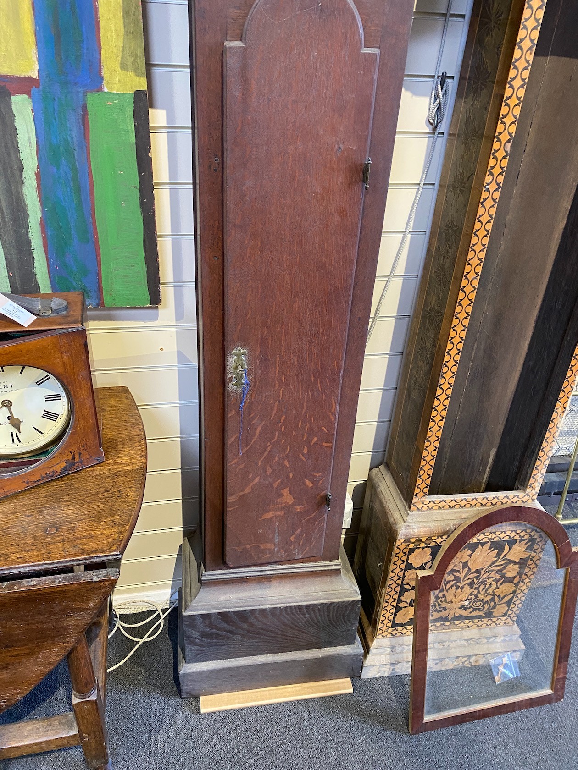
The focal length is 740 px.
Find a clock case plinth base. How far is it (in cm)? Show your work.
Location: (267, 627)
Edge pixels: (179, 633), (358, 620)
Size in pixels = √((358 − 179)² + (633 − 620)²) = 179 px
Real size ≈ 47.0 cm
Depth = focal length × real size / size in pixels = 740 × 47.0 / 179 = 194.3 cm
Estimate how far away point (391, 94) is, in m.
1.395
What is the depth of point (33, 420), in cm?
151.1
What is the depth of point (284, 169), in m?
1.412
